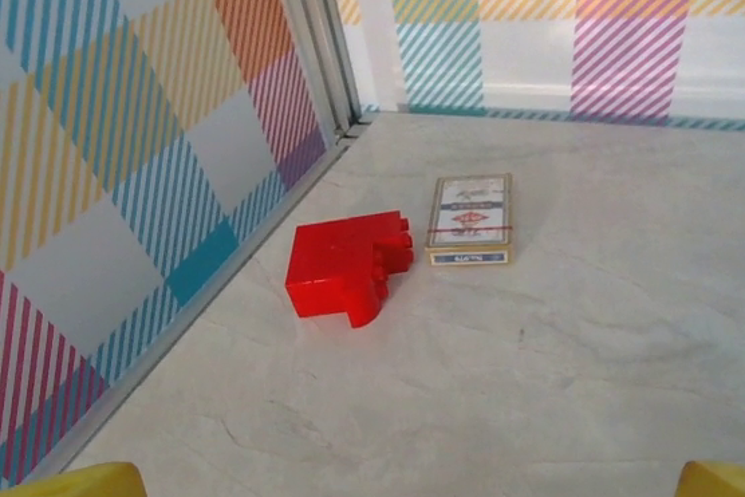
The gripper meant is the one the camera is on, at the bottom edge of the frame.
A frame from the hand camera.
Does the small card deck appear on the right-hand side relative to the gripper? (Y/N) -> Y
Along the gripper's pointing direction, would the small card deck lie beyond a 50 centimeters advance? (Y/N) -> N
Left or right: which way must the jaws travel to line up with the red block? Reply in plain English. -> The red block lies to the gripper's left.
